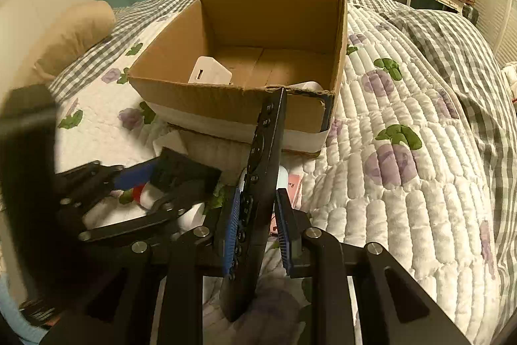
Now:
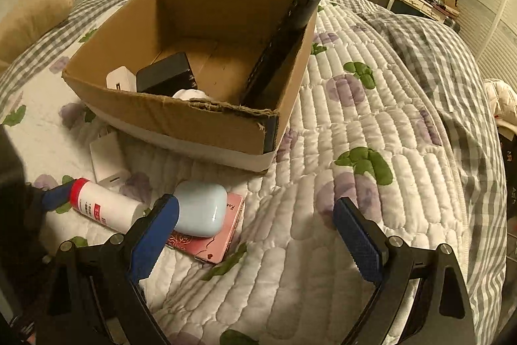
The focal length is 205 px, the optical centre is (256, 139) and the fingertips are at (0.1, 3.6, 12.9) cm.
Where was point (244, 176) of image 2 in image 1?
[299, 160]
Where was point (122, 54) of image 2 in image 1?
[178, 61]
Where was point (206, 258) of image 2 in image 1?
[272, 230]
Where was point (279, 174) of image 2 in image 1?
[330, 156]
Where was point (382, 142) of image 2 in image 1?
[410, 119]
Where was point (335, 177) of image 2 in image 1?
[377, 149]
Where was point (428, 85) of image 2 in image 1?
[445, 72]
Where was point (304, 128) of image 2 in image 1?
[346, 118]
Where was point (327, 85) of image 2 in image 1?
[362, 80]
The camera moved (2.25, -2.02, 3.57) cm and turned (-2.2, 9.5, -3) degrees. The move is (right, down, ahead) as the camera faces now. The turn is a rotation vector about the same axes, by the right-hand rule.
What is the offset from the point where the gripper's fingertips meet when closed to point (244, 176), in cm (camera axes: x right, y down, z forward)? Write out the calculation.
In image 1: (299, 160)
Lens distortion: small
Corrected for the turn = (299, 160) rotated by (2.2, -9.5, 3) degrees = (263, 153)
Disparity in y = 153 - 176 = -23 px
Pixels from centre = 153 - 139 = 14 px
Depth = (focal length * move down - pixels from centre * move ahead) / disparity = (205 * (-2.02) - 14 * 3.57) / (-23) = (-414.1 - 49.98) / (-23) = -464.08 / (-23) = 20.2 cm
Right of the camera = (x - centre x) * depth / focal length = (244 - 256) * 20.2 / 205 = -1.2 cm
Down from the camera = (y - centre y) * depth / focal length = (176 - 139) * 20.2 / 205 = 3.6 cm
Offset = (right, down, depth) - fingertips = (-1.2, 3.6, 20.2) - (0.1, 3.6, 12.9) = (-1.3, 0.0, 7.3) cm
Between the fingers? no
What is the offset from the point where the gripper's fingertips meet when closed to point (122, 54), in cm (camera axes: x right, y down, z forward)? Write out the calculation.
In image 1: (178, 61)
Lens distortion: too large to triangulate
Depth: about 20.5 cm
Right of the camera: about -17.2 cm
Down from the camera: about -10.9 cm
Offset = (right, down, depth) - fingertips = (-17.2, -10.9, 20.5) - (0.1, 3.6, 12.9) = (-17.3, -14.5, 7.6) cm
Between the fingers? no
